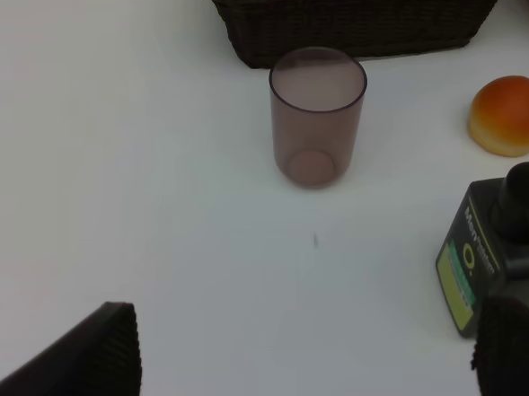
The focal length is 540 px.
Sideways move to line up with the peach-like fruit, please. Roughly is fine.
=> 170 mm right
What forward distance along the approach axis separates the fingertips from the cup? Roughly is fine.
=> 240 mm
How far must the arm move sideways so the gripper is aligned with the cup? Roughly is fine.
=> 14 mm right
